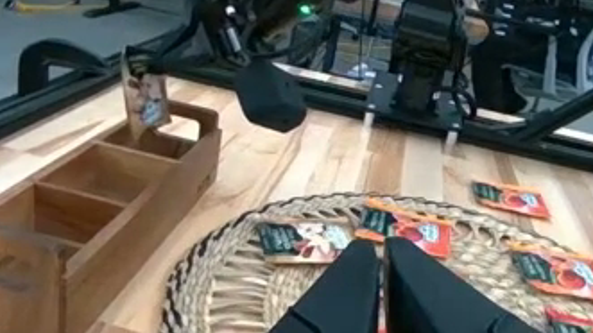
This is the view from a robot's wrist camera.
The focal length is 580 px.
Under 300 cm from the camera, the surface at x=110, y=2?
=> No
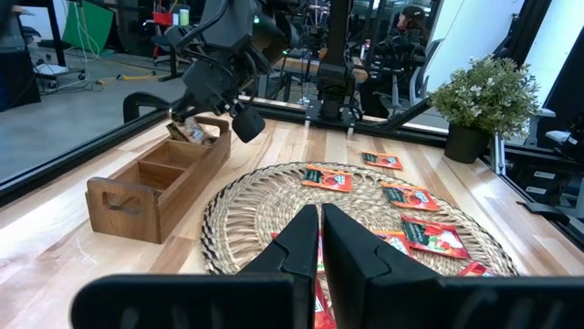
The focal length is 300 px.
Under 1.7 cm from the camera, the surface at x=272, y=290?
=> No
